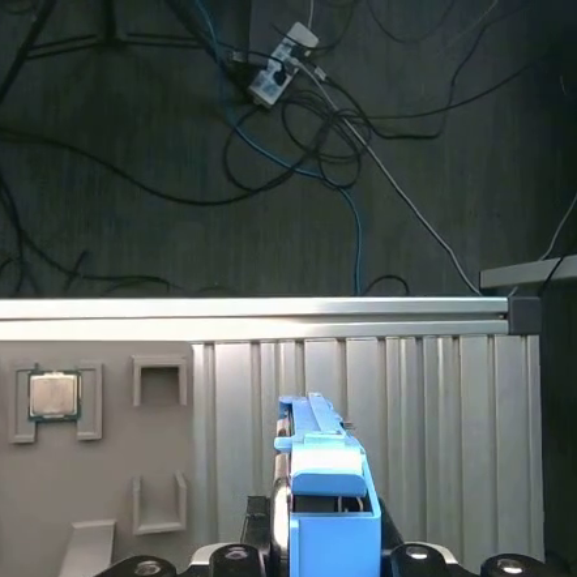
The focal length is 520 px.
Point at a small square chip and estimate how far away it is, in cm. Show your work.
Location: (54, 390)
Opposite edges: (29, 396), (80, 396)
Apparent size = 80 − 29 = 51 px
Real size ≈ 3.5 cm
Distance from the camera = focal length × real size / apparent size = 520 × 3.5 / 51 = 35.7 cm
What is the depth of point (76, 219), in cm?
114.4
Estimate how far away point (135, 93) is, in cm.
117.7
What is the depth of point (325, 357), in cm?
45.7
